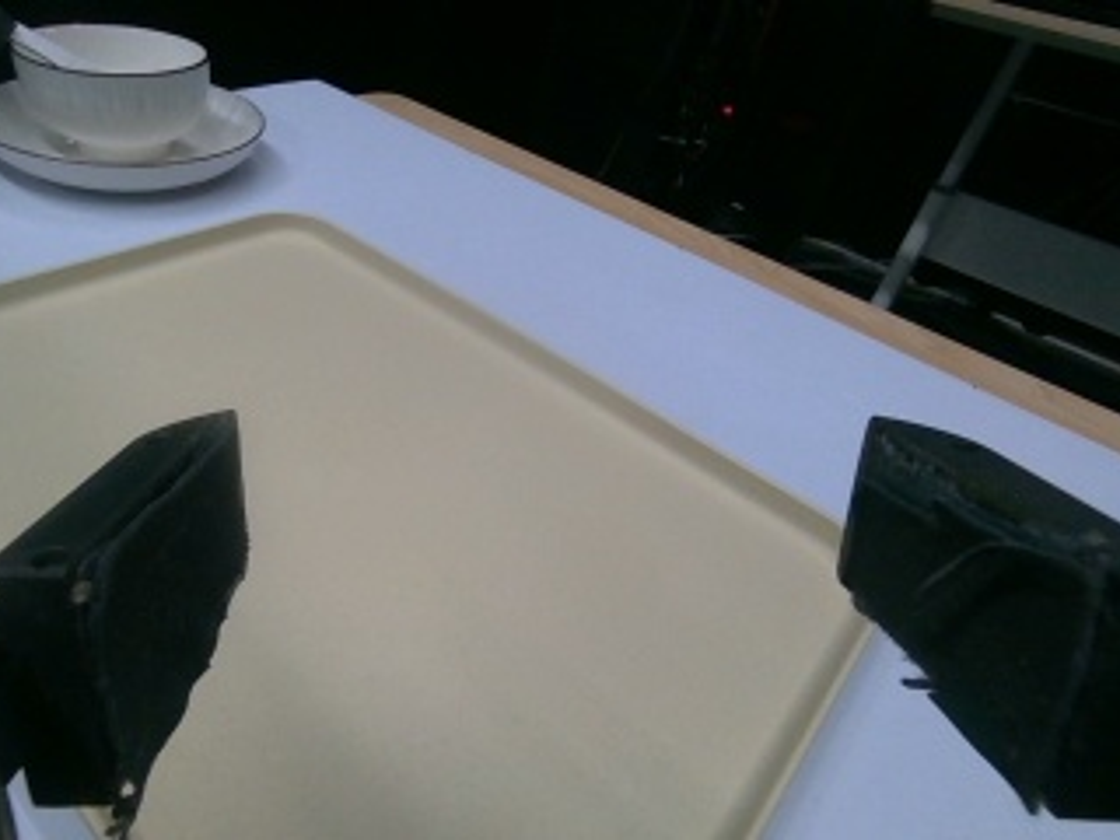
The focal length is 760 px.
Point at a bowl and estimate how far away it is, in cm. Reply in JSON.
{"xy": [120, 106], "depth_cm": 44.0}
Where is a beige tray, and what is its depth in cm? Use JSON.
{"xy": [544, 628], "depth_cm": 26.1}
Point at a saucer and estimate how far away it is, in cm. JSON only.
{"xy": [22, 145], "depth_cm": 46.1}
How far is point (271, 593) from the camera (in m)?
0.26
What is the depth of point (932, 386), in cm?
43.2
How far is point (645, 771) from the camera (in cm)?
22.6
